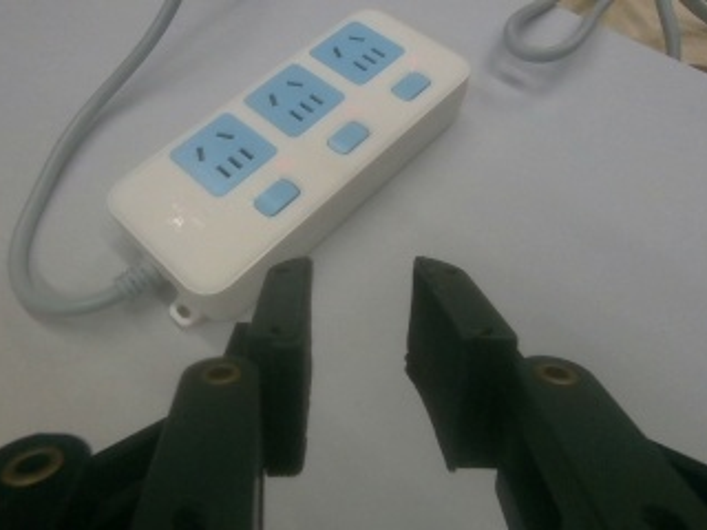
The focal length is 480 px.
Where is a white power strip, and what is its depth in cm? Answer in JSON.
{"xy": [244, 193], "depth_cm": 19.3}
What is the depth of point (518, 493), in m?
0.067
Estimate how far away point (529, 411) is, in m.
0.065
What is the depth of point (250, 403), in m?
0.065
